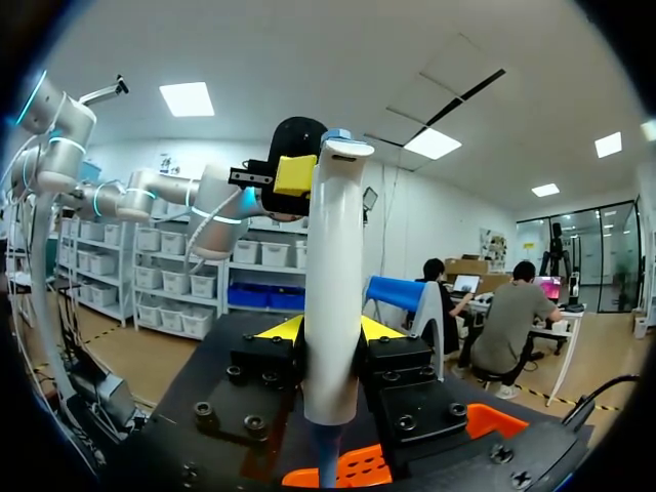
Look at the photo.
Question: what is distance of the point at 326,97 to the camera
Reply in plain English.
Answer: Estimated at 1.84 meters.

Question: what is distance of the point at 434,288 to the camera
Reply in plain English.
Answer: Estimated at 0.41 meters.

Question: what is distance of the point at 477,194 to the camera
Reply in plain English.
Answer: Estimated at 3.87 meters.

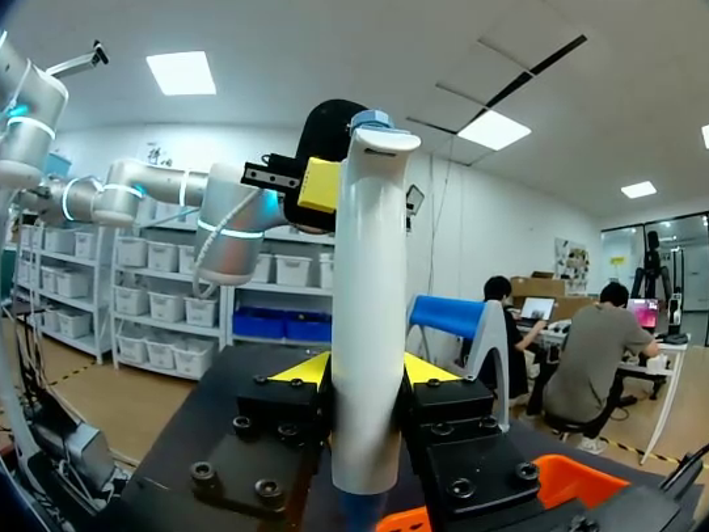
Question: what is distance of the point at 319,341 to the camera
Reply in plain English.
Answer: Estimated at 2.17 meters.

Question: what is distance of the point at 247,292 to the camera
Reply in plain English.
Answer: Estimated at 2.57 meters.

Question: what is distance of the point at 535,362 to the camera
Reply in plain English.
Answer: Estimated at 2.56 meters.

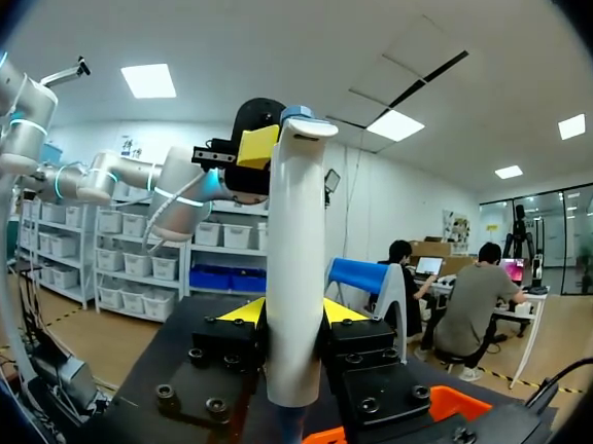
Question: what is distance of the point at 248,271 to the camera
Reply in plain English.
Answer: Estimated at 2.47 meters.

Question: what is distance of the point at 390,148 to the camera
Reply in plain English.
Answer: Estimated at 3.14 meters.

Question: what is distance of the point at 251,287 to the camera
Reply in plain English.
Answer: Estimated at 2.10 meters.

